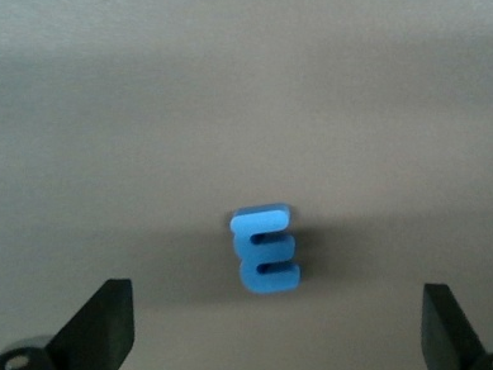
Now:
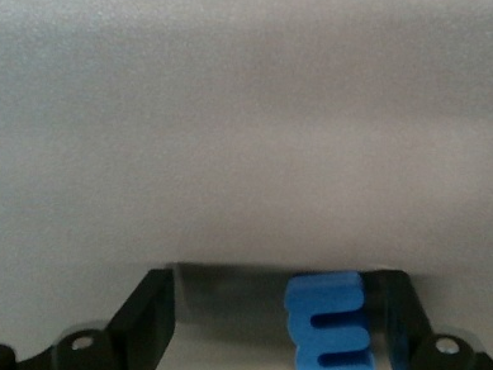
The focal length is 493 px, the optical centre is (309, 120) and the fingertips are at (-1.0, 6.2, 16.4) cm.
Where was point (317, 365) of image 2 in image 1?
[256, 273]
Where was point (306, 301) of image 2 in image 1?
[246, 225]
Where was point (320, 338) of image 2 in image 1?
[257, 253]
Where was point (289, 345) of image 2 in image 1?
[236, 262]
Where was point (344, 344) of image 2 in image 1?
[275, 256]
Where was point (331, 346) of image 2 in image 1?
[266, 258]
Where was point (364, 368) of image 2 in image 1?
[291, 274]
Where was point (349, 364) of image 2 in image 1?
[279, 271]
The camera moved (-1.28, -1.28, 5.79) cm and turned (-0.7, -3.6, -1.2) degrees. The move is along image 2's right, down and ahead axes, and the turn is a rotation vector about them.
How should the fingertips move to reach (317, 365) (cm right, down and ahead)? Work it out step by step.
Same point in image 1: (256, 273)
Lens distortion: small
With the camera's turn undone = (256, 273) rotated by (0.7, 3.6, 1.2) degrees = (284, 265)
Disparity in y = 265 − 365 = -100 px
Pixels from centre = 265 − 120 = 145 px
Depth = (focal length × move down − pixels from centre × move ahead) / disparity = (493 × (-1.28) − 145 × 5.79) / (-100) = (-631.04 − 839.55) / (-100) = -1470.59 / (-100) = 14.7 cm
Right of the camera = (x − centre x) × depth / focal length = (317 − 309) × 14.7 / 493 = 0.2 cm
Down from the camera = (y − centre y) × depth / focal length = (365 − 120) × 14.7 / 493 = 7.3 cm
Offset = (right, down, depth) − fingertips = (0.2, 7.3, 14.7) − (-1.0, 6.2, 16.4) = (1.2, 1.1, -1.7) cm
Would the fingertips close on that exact spot? maybe
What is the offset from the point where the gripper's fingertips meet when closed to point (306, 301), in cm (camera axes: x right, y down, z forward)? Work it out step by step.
Same point in image 1: (246, 225)
Lens distortion: small
With the camera's turn undone = (246, 225) rotated by (0.7, 3.6, 1.2) degrees = (275, 217)
Disparity in y = 217 − 301 = -84 px
Pixels from centre = 217 − 120 = 97 px
Depth = (focal length × move down − pixels from centre × move ahead) / disparity = (493 × (-1.28) − 97 × 5.79) / (-84) = (-631.04 − 561.63) / (-84) = -1192.67 / (-84) = 14.2 cm
Right of the camera = (x − centre x) × depth / focal length = (306 − 309) × 14.2 / 493 = -0.1 cm
Down from the camera = (y − centre y) × depth / focal length = (301 − 120) × 14.2 / 493 = 5.2 cm
Offset = (right, down, depth) − fingertips = (-0.1, 5.2, 14.2) − (-1.0, 6.2, 16.4) = (0.9, -1.0, -2.2) cm
Would the fingertips close on that exact spot? maybe
